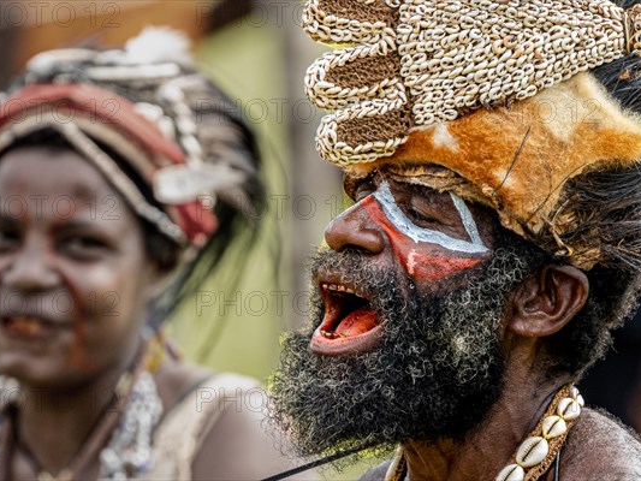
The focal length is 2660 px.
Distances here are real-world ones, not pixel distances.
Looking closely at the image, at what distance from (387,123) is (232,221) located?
5284mm

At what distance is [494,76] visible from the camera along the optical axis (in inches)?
242

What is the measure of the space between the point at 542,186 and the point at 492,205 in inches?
5.7

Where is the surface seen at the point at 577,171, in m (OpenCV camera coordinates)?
(0.60, -0.16, 6.16)

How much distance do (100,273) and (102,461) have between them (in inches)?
28.4

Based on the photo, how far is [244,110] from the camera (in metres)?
11.9

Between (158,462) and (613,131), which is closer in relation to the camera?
(613,131)

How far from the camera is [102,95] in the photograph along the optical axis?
10842 mm

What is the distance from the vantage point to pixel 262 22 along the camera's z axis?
62.4 feet

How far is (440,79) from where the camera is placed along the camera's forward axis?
622 centimetres

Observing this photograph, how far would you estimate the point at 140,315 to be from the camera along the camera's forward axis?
1059 cm

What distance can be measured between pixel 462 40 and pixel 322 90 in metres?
0.41

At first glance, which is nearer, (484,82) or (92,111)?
(484,82)

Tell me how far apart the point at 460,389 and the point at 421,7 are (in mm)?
903

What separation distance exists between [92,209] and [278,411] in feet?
12.3

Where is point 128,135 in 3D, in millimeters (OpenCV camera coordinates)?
(-770, -421, 10639)

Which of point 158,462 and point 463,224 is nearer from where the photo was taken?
point 463,224

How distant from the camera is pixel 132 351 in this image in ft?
34.6

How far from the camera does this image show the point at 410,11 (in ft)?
20.6

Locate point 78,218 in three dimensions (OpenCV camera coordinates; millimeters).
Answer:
(-919, -85, 10107)

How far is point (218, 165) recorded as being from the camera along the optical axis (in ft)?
37.1
